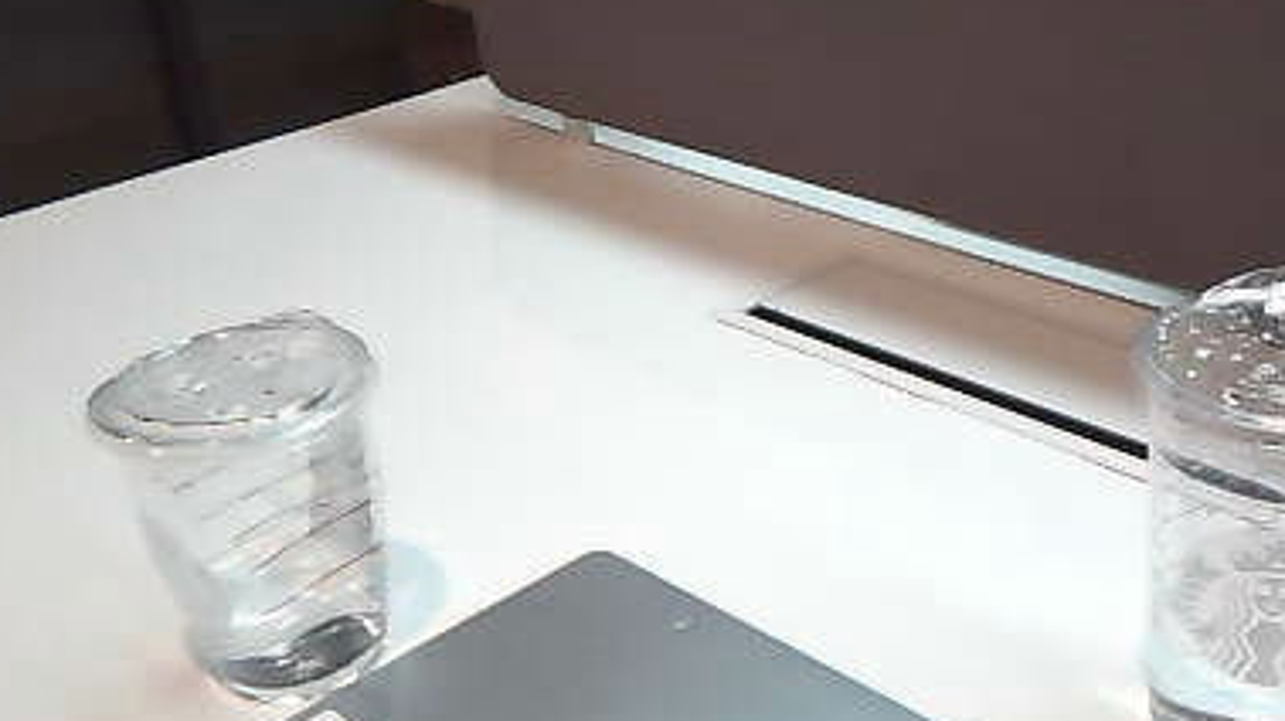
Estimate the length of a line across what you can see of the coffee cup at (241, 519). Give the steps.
Actual size ≈ 8.3 cm
Edges: (157, 559), (373, 459)
Apparent size = √((373 - 157)² + (559 - 459)²) = 238 px
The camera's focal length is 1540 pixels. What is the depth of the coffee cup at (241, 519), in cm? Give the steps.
Distance = focal length × actual size / apparent size = 1540 × 8.3 / 238 = 53.7 cm
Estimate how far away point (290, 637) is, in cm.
56.9
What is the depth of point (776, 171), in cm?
99.0
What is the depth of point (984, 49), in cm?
82.6
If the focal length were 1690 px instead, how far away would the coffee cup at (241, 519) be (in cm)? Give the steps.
Distance = focal length × actual size / apparent size = 1690 × 8.3 / 238 = 58.9 cm
